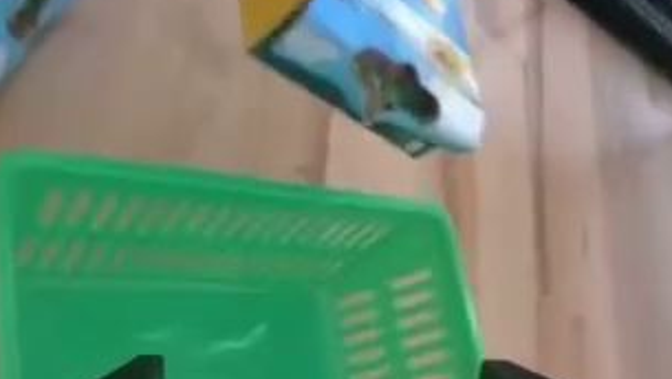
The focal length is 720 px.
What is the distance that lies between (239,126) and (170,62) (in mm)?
36

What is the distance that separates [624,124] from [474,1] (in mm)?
148

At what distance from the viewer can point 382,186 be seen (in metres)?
0.326

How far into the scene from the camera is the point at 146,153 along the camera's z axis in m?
0.251

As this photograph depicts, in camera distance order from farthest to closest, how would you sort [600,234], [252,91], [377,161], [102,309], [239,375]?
[600,234] > [377,161] > [252,91] > [239,375] > [102,309]

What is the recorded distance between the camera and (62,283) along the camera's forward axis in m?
0.210

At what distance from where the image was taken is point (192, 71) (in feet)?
0.919

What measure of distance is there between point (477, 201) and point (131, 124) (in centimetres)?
18.5

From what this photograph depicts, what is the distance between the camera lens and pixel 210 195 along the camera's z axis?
0.191 metres

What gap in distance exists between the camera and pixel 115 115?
24.9 cm

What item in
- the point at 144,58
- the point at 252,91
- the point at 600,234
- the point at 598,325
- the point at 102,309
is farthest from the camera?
the point at 600,234

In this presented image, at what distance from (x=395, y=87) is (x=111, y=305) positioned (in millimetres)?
110

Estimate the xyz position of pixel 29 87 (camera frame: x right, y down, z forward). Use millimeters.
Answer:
(-101, -34, 232)

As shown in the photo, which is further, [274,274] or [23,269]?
[274,274]

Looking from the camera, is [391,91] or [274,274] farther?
[274,274]

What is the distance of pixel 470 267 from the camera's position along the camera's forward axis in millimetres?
342

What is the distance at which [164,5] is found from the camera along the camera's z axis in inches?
11.22

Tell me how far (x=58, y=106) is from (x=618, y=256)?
1.093 ft

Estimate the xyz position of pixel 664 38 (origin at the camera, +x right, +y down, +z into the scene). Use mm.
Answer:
(242, -110, 569)

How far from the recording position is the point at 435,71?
19.4 centimetres

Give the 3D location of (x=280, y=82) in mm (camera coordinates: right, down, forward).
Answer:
(-24, -45, 310)

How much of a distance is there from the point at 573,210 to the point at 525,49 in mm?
106

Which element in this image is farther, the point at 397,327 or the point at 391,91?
the point at 397,327
